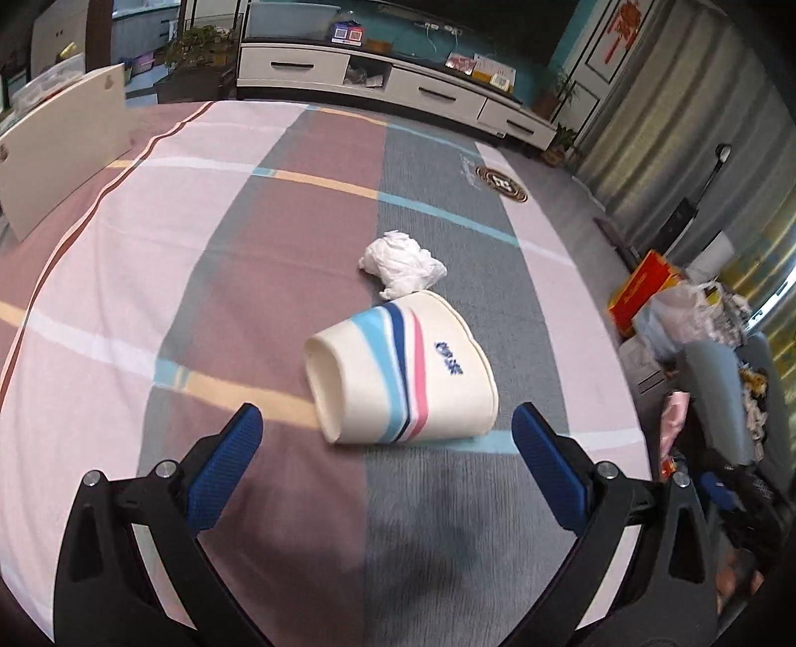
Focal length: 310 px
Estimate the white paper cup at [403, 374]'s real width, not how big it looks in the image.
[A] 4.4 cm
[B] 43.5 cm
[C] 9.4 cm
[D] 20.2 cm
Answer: [C]
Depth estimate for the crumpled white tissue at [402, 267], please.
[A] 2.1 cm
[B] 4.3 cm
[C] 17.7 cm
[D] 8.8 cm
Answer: [C]
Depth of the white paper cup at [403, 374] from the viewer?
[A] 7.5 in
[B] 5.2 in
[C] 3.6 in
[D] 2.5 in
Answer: [B]
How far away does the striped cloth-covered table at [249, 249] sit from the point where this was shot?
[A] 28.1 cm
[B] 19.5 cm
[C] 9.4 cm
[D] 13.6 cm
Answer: [B]
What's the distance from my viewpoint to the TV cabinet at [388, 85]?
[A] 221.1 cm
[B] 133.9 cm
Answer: [B]
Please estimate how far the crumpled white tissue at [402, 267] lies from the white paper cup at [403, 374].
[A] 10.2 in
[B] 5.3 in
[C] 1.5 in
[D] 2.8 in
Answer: [D]
